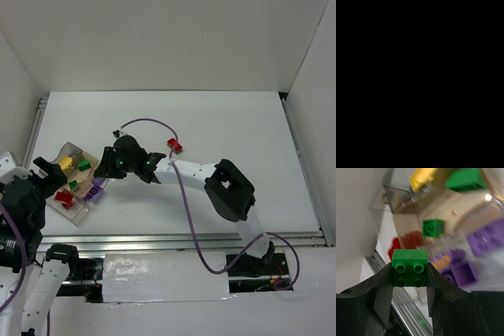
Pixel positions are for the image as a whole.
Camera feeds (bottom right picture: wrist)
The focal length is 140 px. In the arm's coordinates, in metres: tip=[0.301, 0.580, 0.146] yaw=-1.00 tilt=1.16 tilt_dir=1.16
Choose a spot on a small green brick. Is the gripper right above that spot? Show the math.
Small green brick: at (409, 260)
Spot straight below the gripper: (457, 261)
Error right in the picture ≈ 0.021 m, ignoring height (the point only appears left of the landing spot because of the viewpoint)
Error up in the picture ≈ 0.008 m
Picture right, in the arm's axes = (cos(yaw), sin(yaw)) = (cos(-1.00), sin(-1.00)) = (0.540, -0.841)
Picture up, in the arm's axes = (-sin(yaw), cos(yaw)) = (0.841, 0.540)
Move = error right × picture right + error up × picture up = 0.021 × (0.540, -0.841) + 0.008 × (0.841, 0.540) = (0.018, -0.013) m
Target = tip + move = (0.301, 0.580) + (0.018, -0.013) = (0.319, 0.567) m
Length of the move = √(0.018² + (-0.013)²) = 0.022 m
Lined up (within 0.02 m)? 0.022 ≥ 0.02, so no
